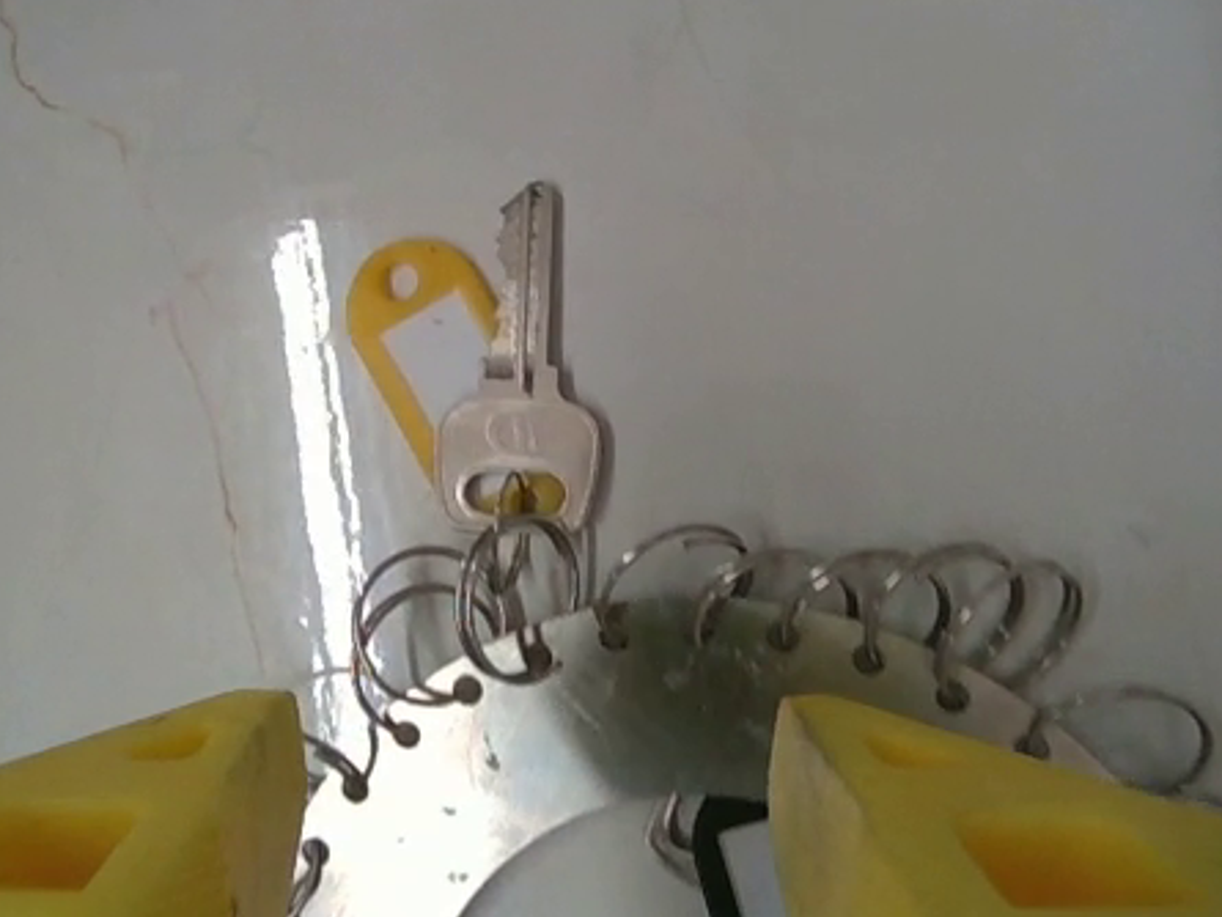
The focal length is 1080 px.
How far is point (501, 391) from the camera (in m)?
0.165
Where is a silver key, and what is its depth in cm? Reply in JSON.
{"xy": [517, 426], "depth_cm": 16.4}
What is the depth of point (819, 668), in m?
0.147
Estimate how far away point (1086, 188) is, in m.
0.151
